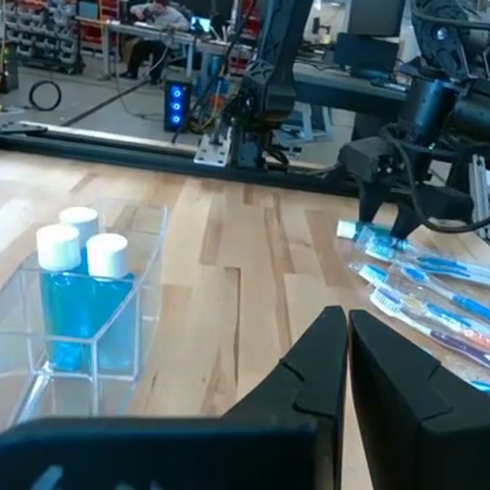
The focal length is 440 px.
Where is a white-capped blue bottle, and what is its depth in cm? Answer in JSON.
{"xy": [113, 287], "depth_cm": 26.6}
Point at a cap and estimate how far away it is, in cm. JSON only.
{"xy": [59, 249], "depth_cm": 25.9}
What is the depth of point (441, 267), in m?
0.543
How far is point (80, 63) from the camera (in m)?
3.966
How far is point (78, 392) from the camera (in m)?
0.284
